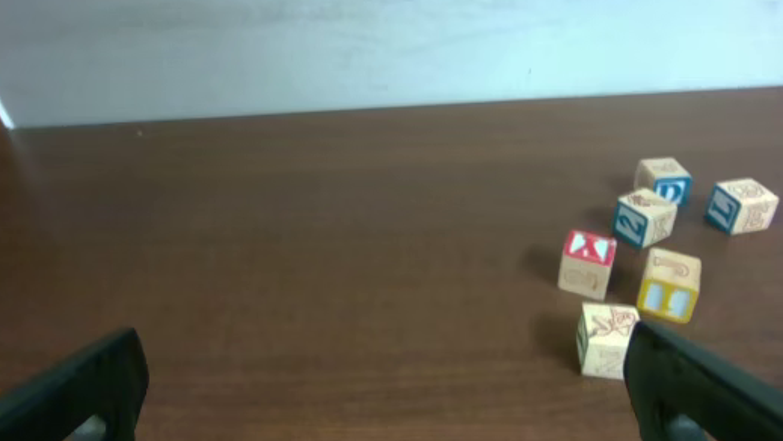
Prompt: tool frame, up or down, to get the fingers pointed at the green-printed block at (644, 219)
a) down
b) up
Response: a)

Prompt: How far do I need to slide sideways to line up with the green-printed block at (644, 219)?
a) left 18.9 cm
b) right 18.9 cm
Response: b)

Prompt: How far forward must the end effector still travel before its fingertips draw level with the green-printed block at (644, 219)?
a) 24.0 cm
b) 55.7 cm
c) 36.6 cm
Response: a)

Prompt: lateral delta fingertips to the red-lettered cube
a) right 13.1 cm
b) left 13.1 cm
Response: a)

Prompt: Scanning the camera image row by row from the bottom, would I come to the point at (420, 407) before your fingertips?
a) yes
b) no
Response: a)

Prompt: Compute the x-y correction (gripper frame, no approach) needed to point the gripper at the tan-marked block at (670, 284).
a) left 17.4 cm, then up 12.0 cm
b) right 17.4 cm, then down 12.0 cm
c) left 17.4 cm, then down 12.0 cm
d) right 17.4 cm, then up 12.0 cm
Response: b)

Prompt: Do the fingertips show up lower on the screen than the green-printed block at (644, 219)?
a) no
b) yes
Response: b)

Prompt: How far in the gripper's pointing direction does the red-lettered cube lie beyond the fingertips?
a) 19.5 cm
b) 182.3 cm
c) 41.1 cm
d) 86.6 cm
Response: a)

